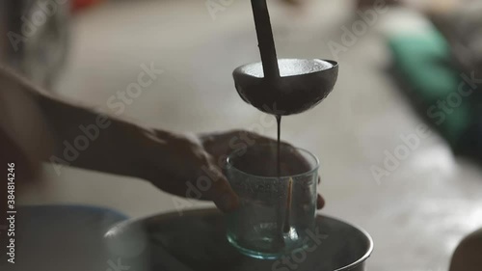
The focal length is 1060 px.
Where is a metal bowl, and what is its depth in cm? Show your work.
Location: (215, 250)
Edges: (107, 242), (371, 250)
Size in the image = sqrt((371 - 107)^2 + (250 - 242)^2) = 264 px
Real size: about 25.3 cm
Distance = focal length * real size / size in the image = 1060 * 25.3 / 264 = 101.6 cm
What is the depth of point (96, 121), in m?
1.113
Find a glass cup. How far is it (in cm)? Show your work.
Location: (272, 200)
Edges: (264, 257), (281, 145)
Size in the image = sqrt((281 - 264)^2 + (257 - 145)^2) = 113 px
Real size: about 10.5 cm
Distance = focal length * real size / size in the image = 1060 * 10.5 / 113 = 98.5 cm
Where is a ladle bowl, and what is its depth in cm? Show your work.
Location: (287, 86)
Edges: (237, 91), (336, 78)
Size in the image = sqrt((336 - 237)^2 + (91 - 78)^2) = 100 px
Real size: about 8.6 cm
Distance = focal length * real size / size in the image = 1060 * 8.6 / 100 = 91.2 cm
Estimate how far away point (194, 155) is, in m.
1.073
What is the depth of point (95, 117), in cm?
111.7
